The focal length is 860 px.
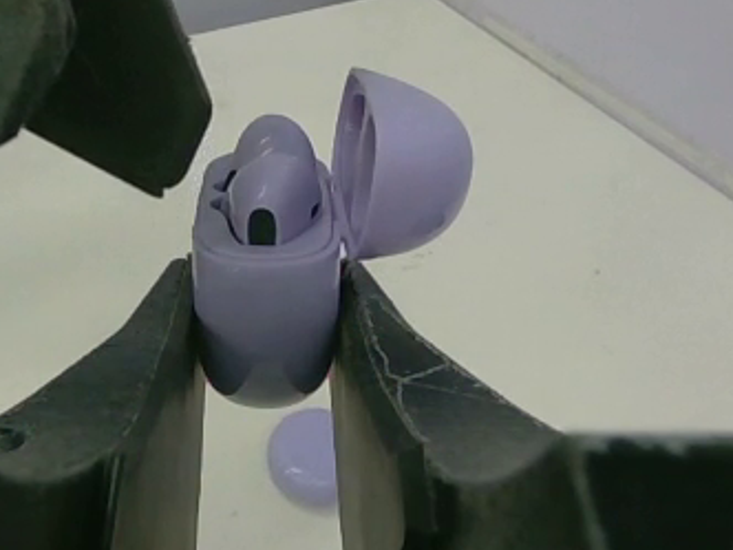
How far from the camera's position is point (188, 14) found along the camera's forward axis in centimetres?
79.1

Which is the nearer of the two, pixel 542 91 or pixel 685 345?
pixel 685 345

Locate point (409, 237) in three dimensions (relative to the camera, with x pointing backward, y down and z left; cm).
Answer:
(-11.6, -0.5, -0.6)

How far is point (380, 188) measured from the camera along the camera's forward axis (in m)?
0.109

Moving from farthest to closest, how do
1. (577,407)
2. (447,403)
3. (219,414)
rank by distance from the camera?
(577,407) → (219,414) → (447,403)

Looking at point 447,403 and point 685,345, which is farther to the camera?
point 685,345

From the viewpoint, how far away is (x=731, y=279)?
58.1 cm

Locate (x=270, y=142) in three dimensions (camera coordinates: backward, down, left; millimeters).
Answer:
(-128, -20, 15)

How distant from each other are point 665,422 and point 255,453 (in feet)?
0.728

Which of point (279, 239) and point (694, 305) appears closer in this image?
point (279, 239)

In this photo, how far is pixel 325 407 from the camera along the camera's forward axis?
46.1 centimetres

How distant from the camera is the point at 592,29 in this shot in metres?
0.704

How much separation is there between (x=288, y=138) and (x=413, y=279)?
0.420 metres

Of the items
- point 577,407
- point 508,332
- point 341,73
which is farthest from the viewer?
point 341,73

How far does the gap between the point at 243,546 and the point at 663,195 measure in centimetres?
40.0

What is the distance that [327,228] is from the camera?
0.383 feet

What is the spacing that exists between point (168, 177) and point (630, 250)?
0.523 metres

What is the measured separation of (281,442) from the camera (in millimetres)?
428

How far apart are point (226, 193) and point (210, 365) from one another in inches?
0.96

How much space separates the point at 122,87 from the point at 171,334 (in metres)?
0.032

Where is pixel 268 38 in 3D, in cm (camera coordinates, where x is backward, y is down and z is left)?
(-74.8, -21.1, 8.8)

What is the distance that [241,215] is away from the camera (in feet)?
0.383

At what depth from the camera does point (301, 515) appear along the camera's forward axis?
42.0 cm
